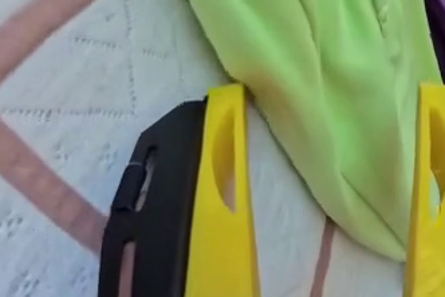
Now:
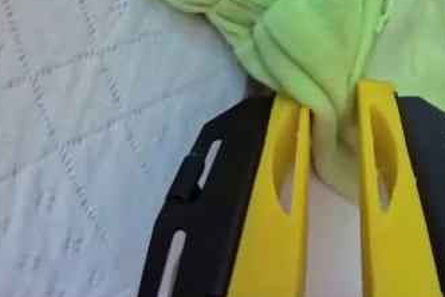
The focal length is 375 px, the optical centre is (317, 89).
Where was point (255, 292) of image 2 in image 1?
moved
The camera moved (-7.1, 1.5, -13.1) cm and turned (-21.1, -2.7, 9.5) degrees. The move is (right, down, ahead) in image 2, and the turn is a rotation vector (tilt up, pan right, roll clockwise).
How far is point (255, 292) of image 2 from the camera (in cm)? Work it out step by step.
Match in image 1: it moved, so can't triangulate
Estimated depth ≈ 6.5 cm
